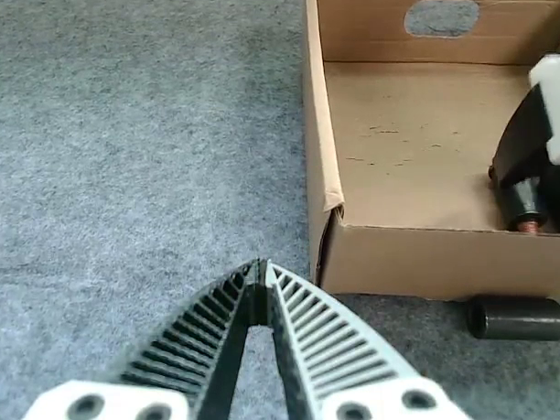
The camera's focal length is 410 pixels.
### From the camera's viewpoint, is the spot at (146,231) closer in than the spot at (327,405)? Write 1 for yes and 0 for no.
0

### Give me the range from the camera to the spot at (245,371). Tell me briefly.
Around 172 mm.

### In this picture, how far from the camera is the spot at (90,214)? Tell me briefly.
The spot at (90,214) sits about 220 mm away.

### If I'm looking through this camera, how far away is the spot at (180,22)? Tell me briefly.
Depth: 332 mm.

